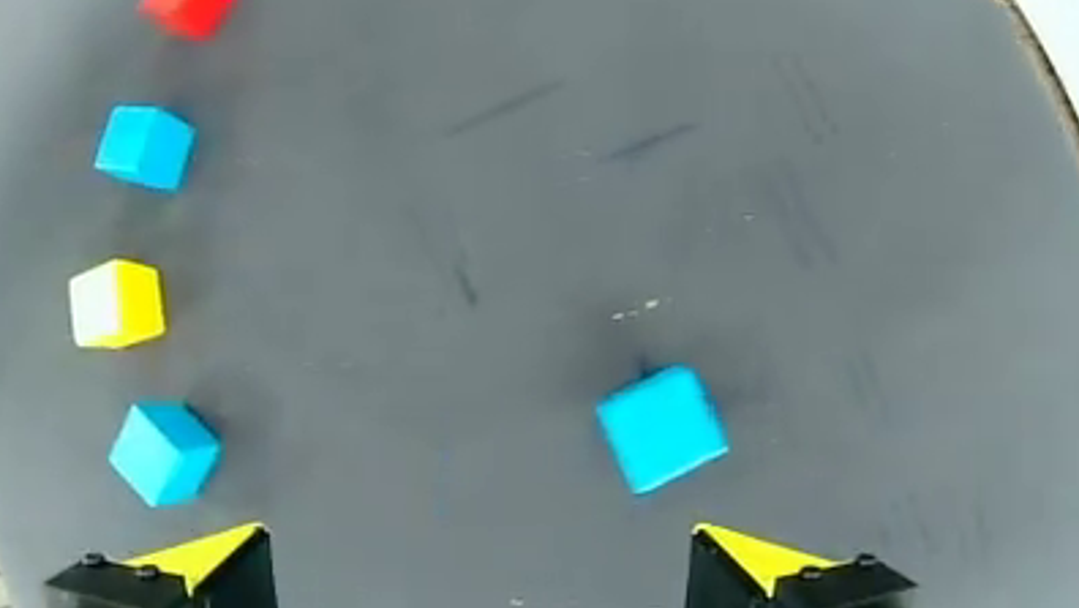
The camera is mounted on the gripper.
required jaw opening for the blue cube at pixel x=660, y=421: 34 millimetres.
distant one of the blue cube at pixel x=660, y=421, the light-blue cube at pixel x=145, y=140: The light-blue cube.
